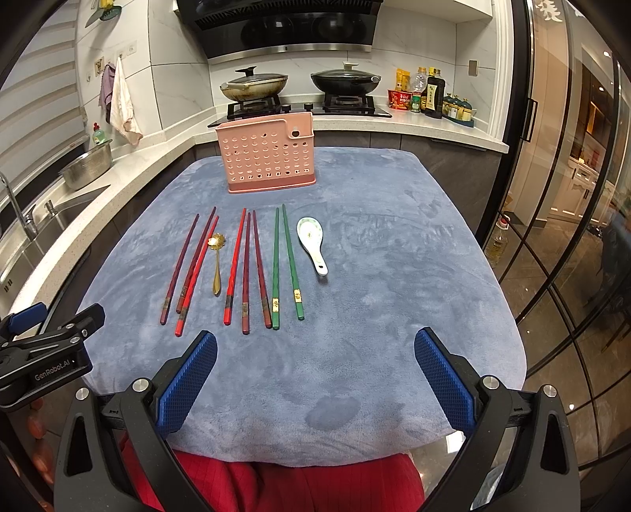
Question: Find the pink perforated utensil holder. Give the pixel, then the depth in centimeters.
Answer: (x=269, y=156), 42.7 centimetres

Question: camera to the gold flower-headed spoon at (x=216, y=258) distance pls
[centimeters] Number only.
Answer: 34.1

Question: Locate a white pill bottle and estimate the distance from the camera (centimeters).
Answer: Can't see any white pill bottle.

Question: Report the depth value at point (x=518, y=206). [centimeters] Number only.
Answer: 171.0

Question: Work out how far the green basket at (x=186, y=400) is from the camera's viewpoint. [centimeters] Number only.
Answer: No green basket in view.

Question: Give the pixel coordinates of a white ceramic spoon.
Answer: (x=314, y=244)

